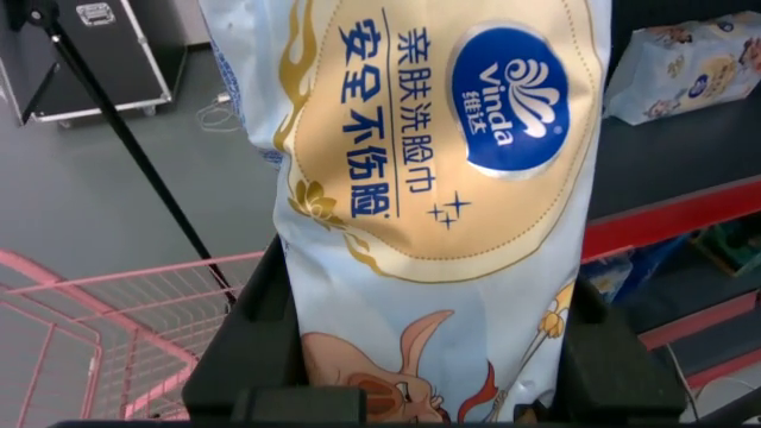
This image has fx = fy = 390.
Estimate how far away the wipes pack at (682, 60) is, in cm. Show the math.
Physical size ≈ 11.6 cm
Opposite edges: (677, 25), (691, 110)
Apparent size = sqrt((691 - 677)^2 + (110 - 25)^2) = 86 px
Depth = focal length * physical size / apparent size = 390 * 11.6 / 86 = 52.6 cm
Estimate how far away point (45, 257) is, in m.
1.591
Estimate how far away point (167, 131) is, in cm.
213.6
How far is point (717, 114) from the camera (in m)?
0.548
